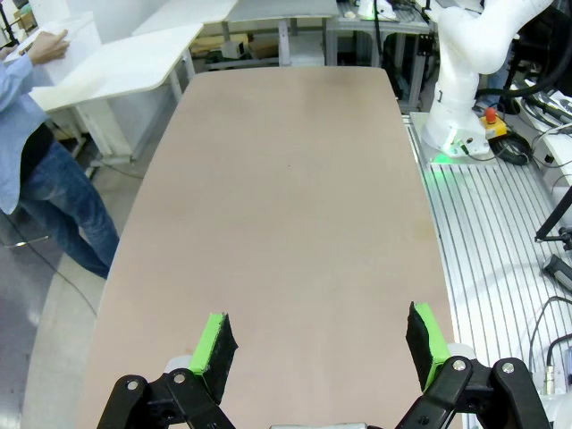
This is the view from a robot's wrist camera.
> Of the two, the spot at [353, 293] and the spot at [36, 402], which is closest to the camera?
spot at [353, 293]
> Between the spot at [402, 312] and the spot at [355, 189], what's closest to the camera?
spot at [402, 312]
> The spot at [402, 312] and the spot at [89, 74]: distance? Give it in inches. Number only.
58.2
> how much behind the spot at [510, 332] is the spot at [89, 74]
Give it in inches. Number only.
23.6
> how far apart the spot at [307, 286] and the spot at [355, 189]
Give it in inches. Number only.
8.9
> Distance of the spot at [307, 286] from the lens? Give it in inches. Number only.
20.2
